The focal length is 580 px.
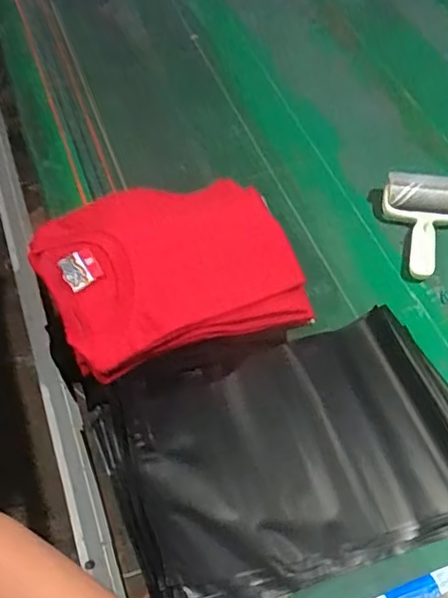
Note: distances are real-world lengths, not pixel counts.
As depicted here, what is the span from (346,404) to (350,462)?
0.070 metres

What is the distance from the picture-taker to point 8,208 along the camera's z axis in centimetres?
89.0

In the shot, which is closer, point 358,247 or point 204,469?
point 204,469

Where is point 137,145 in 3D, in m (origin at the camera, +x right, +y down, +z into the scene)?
(-0.178, -0.311, 1.343)

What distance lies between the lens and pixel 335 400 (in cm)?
63.4

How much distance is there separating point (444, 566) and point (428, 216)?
47.4 centimetres

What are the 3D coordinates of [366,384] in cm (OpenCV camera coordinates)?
(16.3, 9.8, 64.2)

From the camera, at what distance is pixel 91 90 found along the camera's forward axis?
4.254 feet

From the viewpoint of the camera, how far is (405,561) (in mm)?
522

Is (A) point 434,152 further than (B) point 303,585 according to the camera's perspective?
Yes

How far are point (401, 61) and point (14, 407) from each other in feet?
4.327

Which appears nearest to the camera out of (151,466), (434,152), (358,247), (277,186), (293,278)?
(151,466)

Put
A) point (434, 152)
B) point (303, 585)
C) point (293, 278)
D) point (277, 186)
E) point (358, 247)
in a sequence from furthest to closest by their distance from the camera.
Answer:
1. point (434, 152)
2. point (277, 186)
3. point (358, 247)
4. point (293, 278)
5. point (303, 585)

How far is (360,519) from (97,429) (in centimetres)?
29.7

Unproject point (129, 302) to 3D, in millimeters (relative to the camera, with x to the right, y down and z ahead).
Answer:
(-100, 8, 649)

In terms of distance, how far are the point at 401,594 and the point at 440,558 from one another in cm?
5.6

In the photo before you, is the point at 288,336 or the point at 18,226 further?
the point at 18,226

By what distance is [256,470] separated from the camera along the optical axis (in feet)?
1.968

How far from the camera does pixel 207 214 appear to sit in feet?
2.436

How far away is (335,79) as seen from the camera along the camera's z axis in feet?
4.278

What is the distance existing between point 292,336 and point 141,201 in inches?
9.51

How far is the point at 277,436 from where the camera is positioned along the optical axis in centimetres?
61.9

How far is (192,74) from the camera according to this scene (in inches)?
43.71
